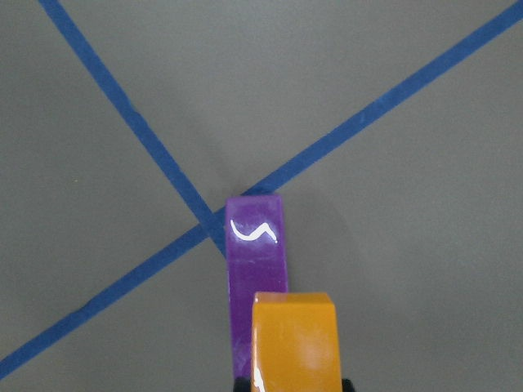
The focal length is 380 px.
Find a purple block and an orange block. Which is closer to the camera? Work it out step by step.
Purple block: pixel (255, 230), depth ≈ 19.6 cm
Orange block: pixel (295, 330), depth ≈ 14.0 cm
Comparison: 14.0 < 19.6
Closer to the camera: orange block
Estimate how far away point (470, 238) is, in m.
0.22
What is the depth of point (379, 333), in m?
0.23
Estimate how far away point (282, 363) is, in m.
0.14
